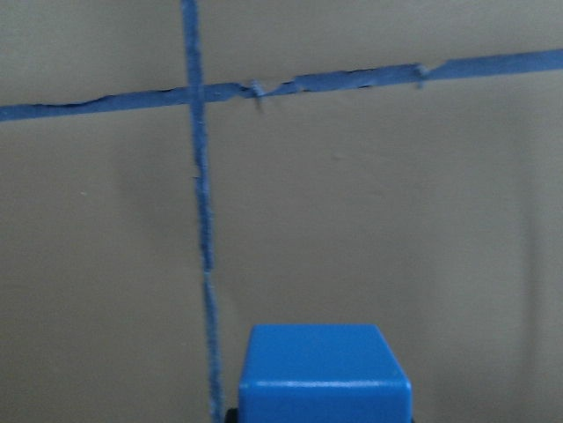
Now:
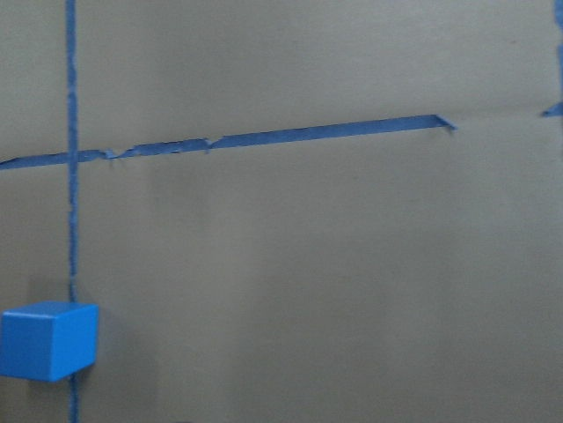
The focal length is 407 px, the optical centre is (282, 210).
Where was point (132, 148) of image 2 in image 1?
[292, 80]
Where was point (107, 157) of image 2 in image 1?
[252, 94]
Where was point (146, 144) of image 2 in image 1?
[316, 74]
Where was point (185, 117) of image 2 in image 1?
[382, 29]
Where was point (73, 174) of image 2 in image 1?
[199, 120]
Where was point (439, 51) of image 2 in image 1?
out of view
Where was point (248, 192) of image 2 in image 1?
[489, 149]
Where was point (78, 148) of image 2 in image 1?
[204, 80]
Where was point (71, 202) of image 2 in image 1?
[198, 162]
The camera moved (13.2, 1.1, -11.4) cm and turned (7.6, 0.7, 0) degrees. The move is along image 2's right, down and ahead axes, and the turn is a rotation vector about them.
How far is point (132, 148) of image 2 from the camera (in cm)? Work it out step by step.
In image 1: (292, 80)
Lens distortion: small
Without the rotation = (292, 80) rotated by (-7.6, -0.7, 0) degrees = (287, 137)
Disparity in x = 287 − 132 = 155 px
Pixels from centre = 287 − 282 = 5 px
Depth = (focal length × move right − pixels from centre × move ahead) / disparity = (407 × 13.2 − 5 × (-11.4)) / 155 = (5372.4 − (-57)) / 155 = 5429.4 / 155 = 35.0 cm
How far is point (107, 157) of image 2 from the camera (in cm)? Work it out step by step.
In image 1: (252, 94)
Lens distortion: small
Without the rotation = (252, 94) rotated by (-7.6, -0.7, 0) degrees = (248, 150)
Disparity in x = 248 − 107 = 141 px
Pixels from centre = 248 − 282 = -34 px
Depth = (focal length × move right − pixels from centre × move ahead) / disparity = (407 × 13.2 − (-34) × (-11.4)) / 141 = (5372.4 − 387.6) / 141 = 4984.8 / 141 = 35.4 cm
